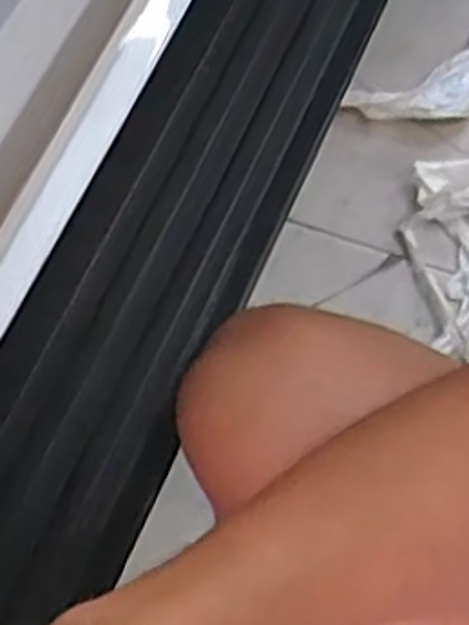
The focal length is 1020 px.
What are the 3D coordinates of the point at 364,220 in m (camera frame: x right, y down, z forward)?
(0.135, -0.096, 1.054)

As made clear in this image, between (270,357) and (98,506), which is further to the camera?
(98,506)

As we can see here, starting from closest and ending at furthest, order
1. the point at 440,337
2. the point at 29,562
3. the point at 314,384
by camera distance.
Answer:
the point at 314,384 < the point at 29,562 < the point at 440,337

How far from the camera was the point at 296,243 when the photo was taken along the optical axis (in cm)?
105.6

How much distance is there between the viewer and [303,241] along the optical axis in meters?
1.057

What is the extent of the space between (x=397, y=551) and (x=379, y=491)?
2.6 centimetres

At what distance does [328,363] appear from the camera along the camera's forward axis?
48.1 cm

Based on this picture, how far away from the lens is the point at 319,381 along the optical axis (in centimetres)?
47.4

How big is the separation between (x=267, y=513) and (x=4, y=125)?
254 mm

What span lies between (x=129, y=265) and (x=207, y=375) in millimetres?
166

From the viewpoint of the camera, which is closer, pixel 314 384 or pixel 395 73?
pixel 314 384

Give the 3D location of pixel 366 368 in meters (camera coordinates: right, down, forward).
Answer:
(0.062, 0.026, 0.478)

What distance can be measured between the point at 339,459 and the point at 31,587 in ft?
0.730

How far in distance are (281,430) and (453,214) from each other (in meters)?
0.589

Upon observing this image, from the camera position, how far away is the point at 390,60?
122.5 centimetres

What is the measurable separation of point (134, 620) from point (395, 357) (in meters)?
0.188

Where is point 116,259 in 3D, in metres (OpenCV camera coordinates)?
(-0.074, -0.033, 0.652)

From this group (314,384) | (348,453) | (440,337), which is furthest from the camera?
(440,337)

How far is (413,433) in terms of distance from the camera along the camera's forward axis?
41.6 centimetres

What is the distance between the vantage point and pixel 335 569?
375 millimetres

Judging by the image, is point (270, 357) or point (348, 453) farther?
point (270, 357)

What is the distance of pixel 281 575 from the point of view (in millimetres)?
375

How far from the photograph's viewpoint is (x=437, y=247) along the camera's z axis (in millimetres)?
1002
